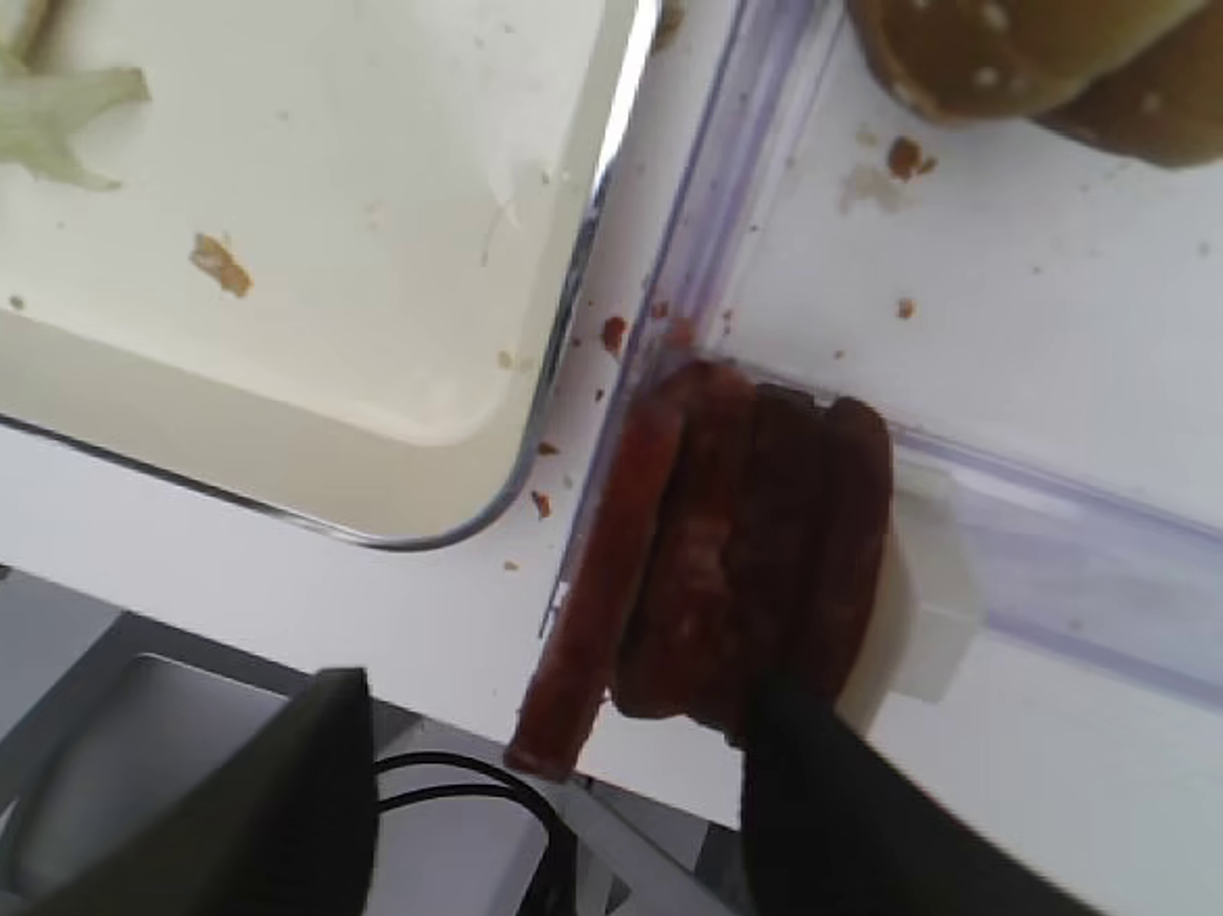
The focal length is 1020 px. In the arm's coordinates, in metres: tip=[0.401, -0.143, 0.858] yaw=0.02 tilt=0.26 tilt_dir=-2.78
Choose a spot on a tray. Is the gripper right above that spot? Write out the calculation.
Tray: pixel (399, 161)
Spot straight below the gripper: (581, 688)
Offset right in the picture ~ -0.052 m
Offset up in the picture ~ 0.050 m
Picture right, in the arm's axes = (cos(yaw), sin(yaw)) = (cos(0.02), sin(0.02)) = (1.000, 0.020)
Picture up, in the arm's axes = (-sin(yaw), cos(yaw)) = (-0.020, 1.000)
Move = offset right * picture right + offset up * picture up = -0.052 * (1.000, 0.020) + 0.050 * (-0.020, 1.000) = (-0.053, 0.049) m
Target = tip + move = (0.401, -0.143) + (-0.053, 0.049) = (0.348, -0.094) m
Length of the move = sqrt((-0.053)**2 + 0.049**2) = 0.072 m
Lined up (within 0.02 m)? 0.072 >= 0.02, so no
